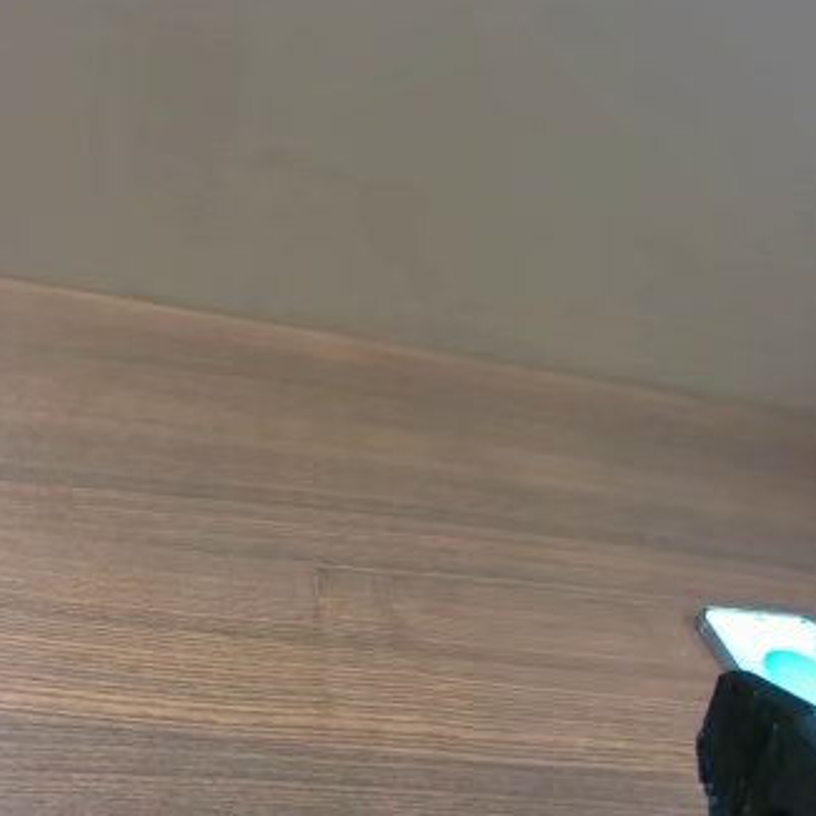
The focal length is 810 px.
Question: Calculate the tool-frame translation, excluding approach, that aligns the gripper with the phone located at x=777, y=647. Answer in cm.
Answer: 23.0 centimeters right / 20.2 centimeters down.

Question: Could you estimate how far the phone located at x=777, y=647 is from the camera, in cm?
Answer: Roughly 40.0 centimeters.

